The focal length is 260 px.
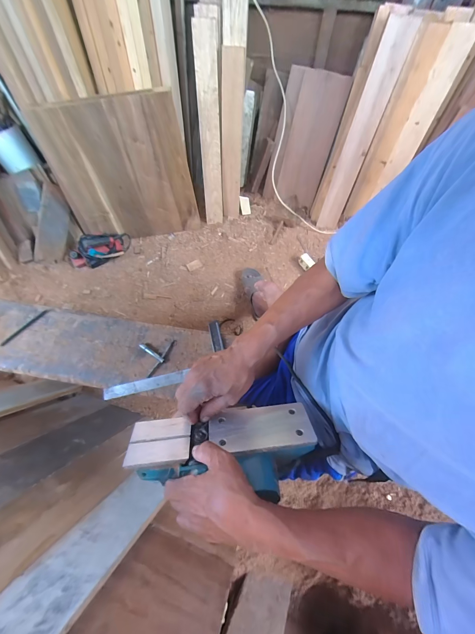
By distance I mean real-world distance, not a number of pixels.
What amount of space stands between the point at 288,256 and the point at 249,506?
1239 mm

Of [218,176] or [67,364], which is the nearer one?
[67,364]

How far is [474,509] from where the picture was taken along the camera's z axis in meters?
0.212

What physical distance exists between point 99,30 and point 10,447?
1413 mm

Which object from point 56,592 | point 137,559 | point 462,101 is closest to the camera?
point 56,592

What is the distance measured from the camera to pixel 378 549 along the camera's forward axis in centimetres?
29.5

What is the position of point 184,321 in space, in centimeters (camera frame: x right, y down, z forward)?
(-26.8, 2.4, 134.9)

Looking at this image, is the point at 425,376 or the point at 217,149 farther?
the point at 217,149

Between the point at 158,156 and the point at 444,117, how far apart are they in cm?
120.5

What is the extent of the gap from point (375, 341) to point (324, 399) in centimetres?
17.5

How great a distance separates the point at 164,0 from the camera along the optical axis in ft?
3.255

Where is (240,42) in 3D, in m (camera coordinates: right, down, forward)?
(0.012, -1.044, 1.009)

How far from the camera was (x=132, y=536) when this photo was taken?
570 millimetres

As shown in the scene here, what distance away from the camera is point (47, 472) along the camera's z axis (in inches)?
26.61

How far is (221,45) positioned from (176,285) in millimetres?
1001

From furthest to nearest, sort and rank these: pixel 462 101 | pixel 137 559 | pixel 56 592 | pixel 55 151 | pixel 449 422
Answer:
1. pixel 55 151
2. pixel 462 101
3. pixel 137 559
4. pixel 56 592
5. pixel 449 422

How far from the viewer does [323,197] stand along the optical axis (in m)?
1.417

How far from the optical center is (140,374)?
647 millimetres

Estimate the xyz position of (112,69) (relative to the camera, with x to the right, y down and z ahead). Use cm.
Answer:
(-49.0, -97.0, 103.8)

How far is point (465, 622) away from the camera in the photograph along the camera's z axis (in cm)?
23.3

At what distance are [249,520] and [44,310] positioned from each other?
0.716 metres

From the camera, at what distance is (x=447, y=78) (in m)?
0.968

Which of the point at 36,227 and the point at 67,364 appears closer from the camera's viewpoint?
the point at 67,364
